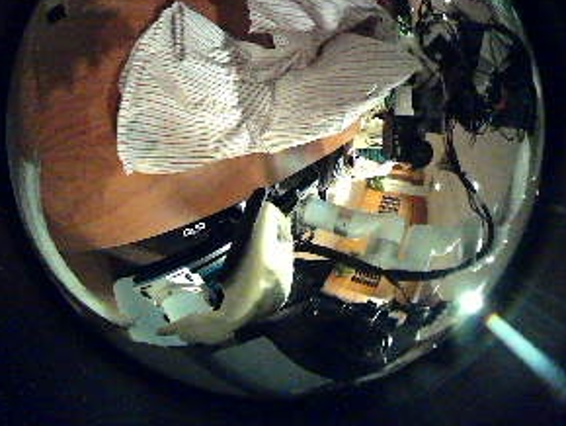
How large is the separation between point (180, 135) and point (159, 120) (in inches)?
1.12

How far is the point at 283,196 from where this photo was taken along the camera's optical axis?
0.468 metres

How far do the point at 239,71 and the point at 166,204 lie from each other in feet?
0.616

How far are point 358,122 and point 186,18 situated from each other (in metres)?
0.839

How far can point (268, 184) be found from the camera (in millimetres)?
273

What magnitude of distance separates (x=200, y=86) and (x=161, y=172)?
4.05 inches

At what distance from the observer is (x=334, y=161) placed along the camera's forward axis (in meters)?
0.959

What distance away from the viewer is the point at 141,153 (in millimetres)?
95

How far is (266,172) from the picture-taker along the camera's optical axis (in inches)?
10.07

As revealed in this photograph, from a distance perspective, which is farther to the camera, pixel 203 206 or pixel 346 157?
pixel 346 157

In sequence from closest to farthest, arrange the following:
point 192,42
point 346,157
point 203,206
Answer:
1. point 192,42
2. point 203,206
3. point 346,157

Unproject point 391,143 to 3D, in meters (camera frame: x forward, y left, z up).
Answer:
(0.151, -0.141, 0.070)

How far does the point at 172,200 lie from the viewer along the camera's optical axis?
0.158 meters

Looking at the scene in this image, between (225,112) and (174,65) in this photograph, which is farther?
(225,112)

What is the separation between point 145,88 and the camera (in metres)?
0.065

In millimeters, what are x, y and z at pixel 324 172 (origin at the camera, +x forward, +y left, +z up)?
(940, -275, 242)

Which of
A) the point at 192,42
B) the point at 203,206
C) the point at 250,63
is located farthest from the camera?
the point at 203,206

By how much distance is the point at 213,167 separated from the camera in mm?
177

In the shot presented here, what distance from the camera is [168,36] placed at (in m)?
0.041

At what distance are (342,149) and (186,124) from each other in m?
1.069

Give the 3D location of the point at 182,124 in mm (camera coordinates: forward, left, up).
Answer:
(113, 106, 78)

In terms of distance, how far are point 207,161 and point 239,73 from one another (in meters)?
0.119

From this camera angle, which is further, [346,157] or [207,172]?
[346,157]
